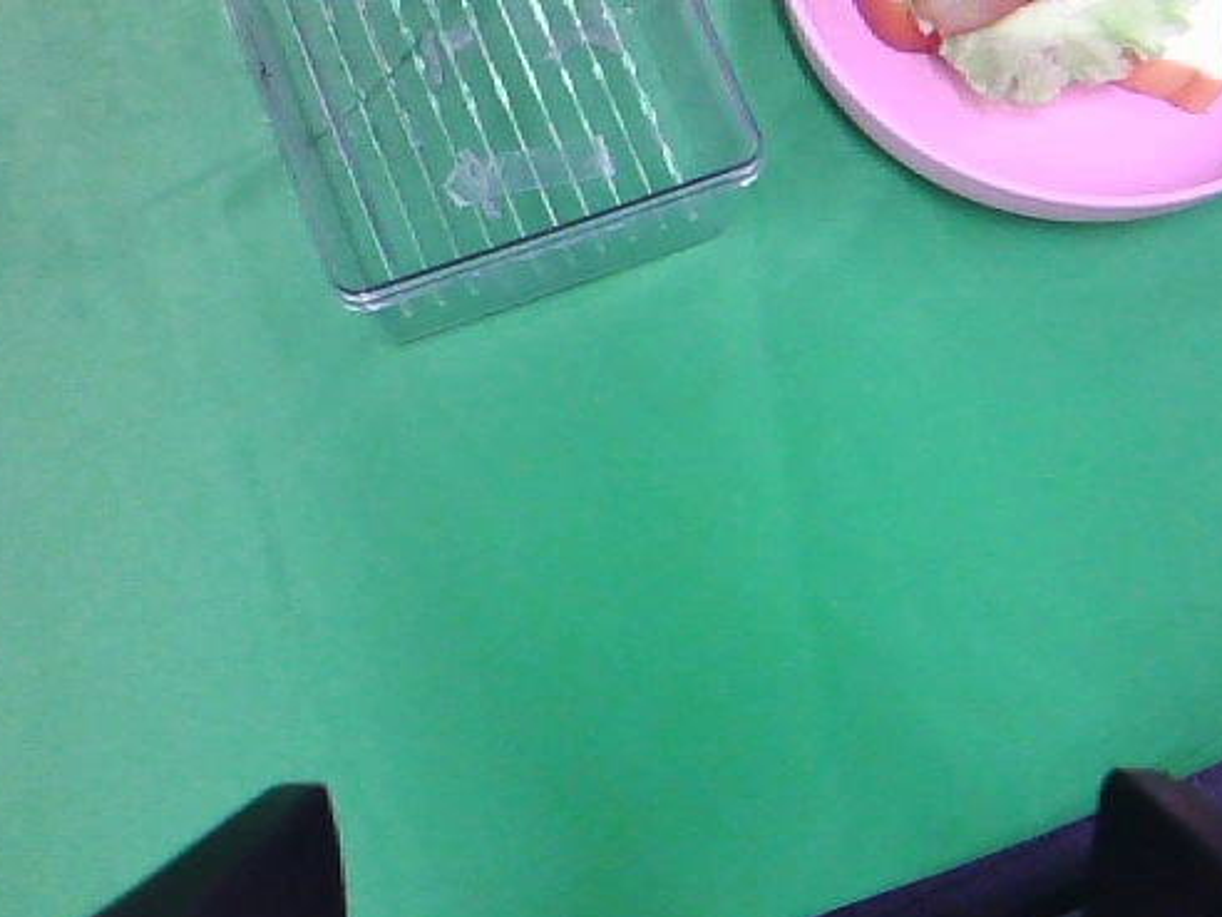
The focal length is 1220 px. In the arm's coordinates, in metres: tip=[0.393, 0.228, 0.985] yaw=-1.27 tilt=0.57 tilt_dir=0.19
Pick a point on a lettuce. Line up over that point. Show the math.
Lettuce: at (1046, 48)
Where the gripper would land: (632, 815)
Offset right in the picture: about 0.129 m
Offset up in the picture: about 0.250 m
Picture right, in the arm's axes = (cos(yaw), sin(yaw)) = (cos(-1.27), sin(-1.27)) = (0.296, -0.955)
Picture up, in the arm's axes = (-sin(yaw), cos(yaw)) = (0.955, 0.296)
Move = offset right * picture right + offset up * picture up = 0.129 * (0.296, -0.955) + 0.250 * (0.955, 0.296) = (0.277, -0.049) m
Target = tip + move = (0.393, 0.228) + (0.277, -0.049) = (0.670, 0.179) m
Distance to move = sqrt(0.277^2 + (-0.049)^2) = 0.281 m
Already lined up (within 0.02 m)? 0.281 >= 0.02, so no
